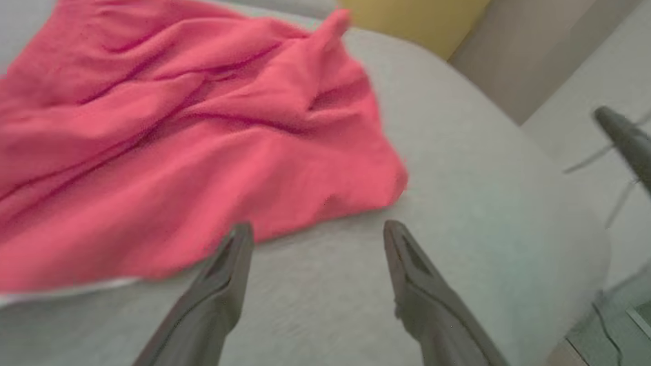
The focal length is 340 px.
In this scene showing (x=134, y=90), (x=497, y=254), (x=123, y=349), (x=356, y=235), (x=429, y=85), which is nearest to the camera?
(x=123, y=349)

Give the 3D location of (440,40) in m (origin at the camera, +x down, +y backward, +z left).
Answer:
(-0.372, -0.906, -0.299)

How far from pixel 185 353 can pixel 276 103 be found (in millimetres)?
169

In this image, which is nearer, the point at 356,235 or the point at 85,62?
the point at 85,62

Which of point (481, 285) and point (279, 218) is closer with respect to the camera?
point (279, 218)

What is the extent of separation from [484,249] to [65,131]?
0.999 ft

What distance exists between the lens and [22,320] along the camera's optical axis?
12.2 cm

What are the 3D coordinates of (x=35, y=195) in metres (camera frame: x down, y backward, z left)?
(0.005, -0.141, 0.128)

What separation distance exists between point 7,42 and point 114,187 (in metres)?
0.152

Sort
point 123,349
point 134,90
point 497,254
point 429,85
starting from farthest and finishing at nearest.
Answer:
point 429,85 > point 497,254 > point 134,90 > point 123,349

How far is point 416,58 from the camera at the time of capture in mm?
583

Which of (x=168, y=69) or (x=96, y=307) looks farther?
(x=168, y=69)

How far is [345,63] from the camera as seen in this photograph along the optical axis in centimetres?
26.9

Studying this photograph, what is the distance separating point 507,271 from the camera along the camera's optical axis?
288mm

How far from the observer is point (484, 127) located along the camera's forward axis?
1.590ft

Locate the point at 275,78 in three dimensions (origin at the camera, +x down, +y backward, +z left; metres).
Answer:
(-0.065, -0.214, 0.031)

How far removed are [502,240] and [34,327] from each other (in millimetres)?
338

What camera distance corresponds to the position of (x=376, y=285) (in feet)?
0.704

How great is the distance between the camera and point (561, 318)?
0.290m

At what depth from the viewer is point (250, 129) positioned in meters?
0.194

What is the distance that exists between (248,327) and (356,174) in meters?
0.117

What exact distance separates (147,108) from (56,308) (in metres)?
0.104

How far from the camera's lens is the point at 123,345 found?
0.133 metres
